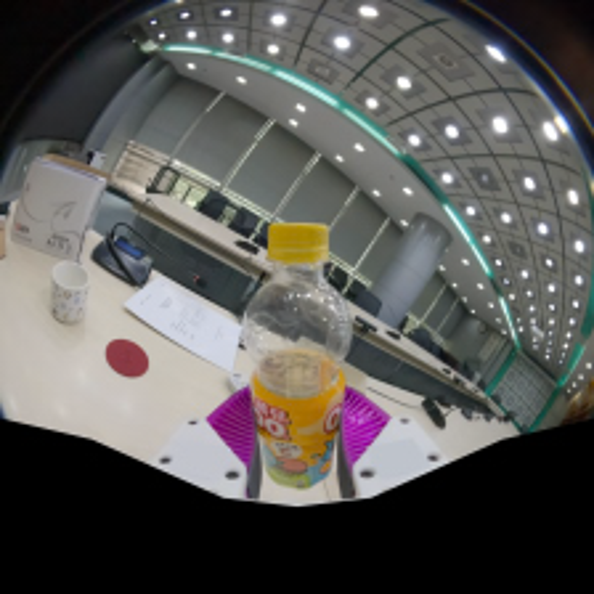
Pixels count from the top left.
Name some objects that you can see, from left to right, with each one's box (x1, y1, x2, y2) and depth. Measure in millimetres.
black conference microphone: [93, 223, 207, 289], 525 mm
red round coaster: [106, 339, 148, 377], 318 mm
white paper sheet: [125, 278, 241, 371], 529 mm
black chair: [146, 167, 180, 194], 3866 mm
black chair: [196, 191, 231, 220], 4151 mm
black chair: [228, 207, 260, 239], 4559 mm
black chair: [252, 223, 268, 249], 4904 mm
black chair: [329, 265, 347, 292], 6166 mm
black chair: [347, 281, 366, 302], 6586 mm
black chair: [355, 289, 382, 316], 3516 mm
black chair: [408, 329, 435, 353], 3629 mm

